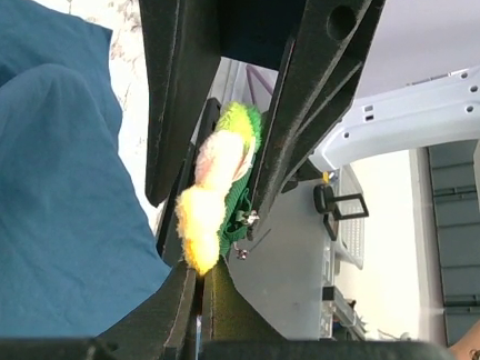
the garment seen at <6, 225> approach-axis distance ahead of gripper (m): 0.10
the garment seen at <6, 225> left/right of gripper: left
